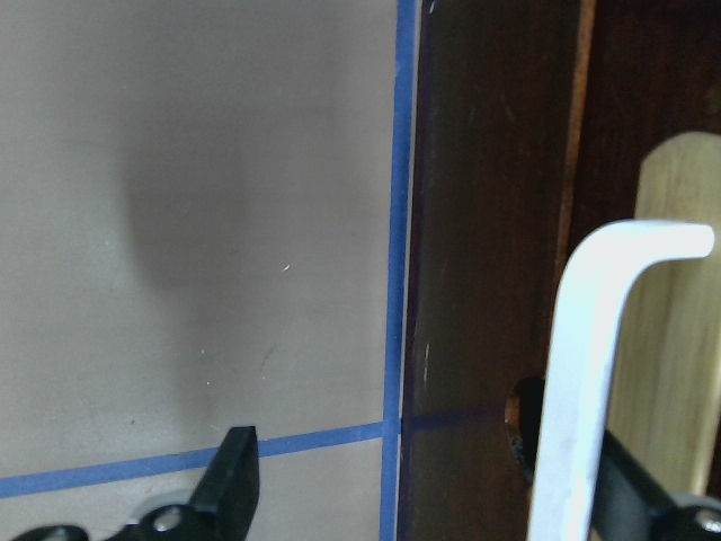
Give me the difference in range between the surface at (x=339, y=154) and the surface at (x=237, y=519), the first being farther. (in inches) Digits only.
5.5

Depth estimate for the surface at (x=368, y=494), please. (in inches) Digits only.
12.2

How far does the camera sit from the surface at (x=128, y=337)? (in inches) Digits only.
9.8

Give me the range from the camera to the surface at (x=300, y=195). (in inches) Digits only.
10.1

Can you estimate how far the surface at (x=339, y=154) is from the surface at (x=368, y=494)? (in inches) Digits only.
7.7

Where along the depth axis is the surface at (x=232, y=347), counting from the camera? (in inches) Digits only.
10.4

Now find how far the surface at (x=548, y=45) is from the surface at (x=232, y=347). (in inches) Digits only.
7.6

